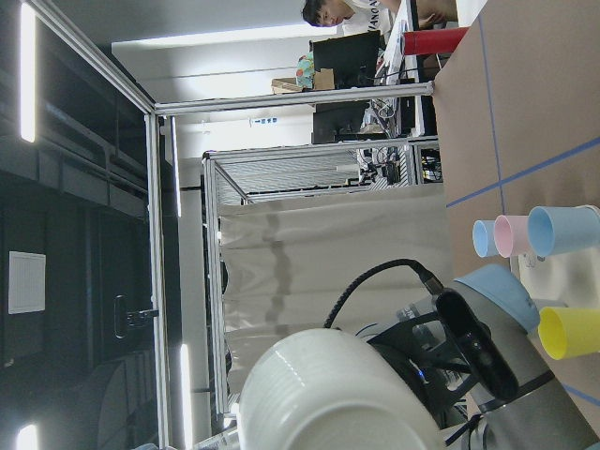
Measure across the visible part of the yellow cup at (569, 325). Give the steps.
Real span ≈ 7.0 cm
Edge pixels: (569, 307), (569, 357)
Span in pixels = 357 − 307 = 50 px
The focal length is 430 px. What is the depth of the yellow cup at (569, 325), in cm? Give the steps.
Distance from the camera = focal length × real span ÷ span in pixels = 430 × 7.0 ÷ 50 = 60.2 cm
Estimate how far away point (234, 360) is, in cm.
194.2
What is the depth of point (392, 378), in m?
0.250
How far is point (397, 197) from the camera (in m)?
1.945
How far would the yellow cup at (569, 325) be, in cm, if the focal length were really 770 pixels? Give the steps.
Distance from the camera = focal length × real span ÷ span in pixels = 770 × 7.0 ÷ 50 = 107.8 cm
